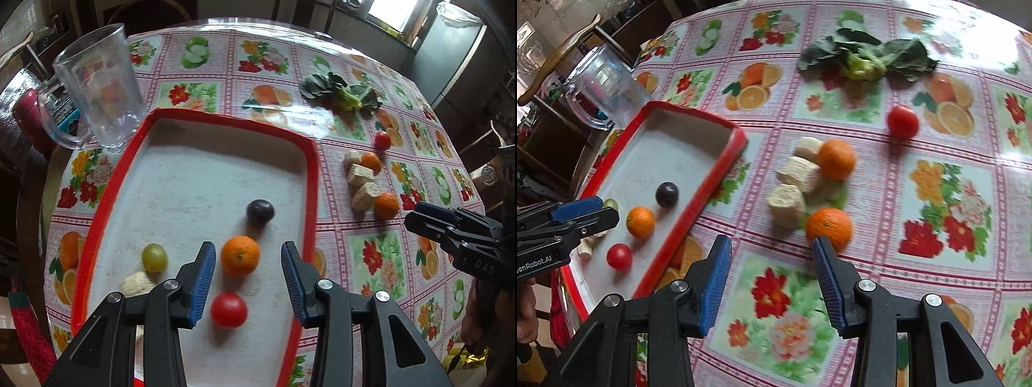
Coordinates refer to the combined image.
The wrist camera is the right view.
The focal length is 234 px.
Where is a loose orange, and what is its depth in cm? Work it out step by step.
Location: (829, 228)
Edge pixels: (807, 219), (852, 236)
Span in the image = sqrt((852 - 807)^2 + (236 - 219)^2) = 48 px
True span ≈ 3.5 cm
Distance = focal length * true span / span in the image = 234 * 3.5 / 48 = 17.1 cm
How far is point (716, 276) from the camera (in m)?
0.09
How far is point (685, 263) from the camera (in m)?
0.21
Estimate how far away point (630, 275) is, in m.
0.22
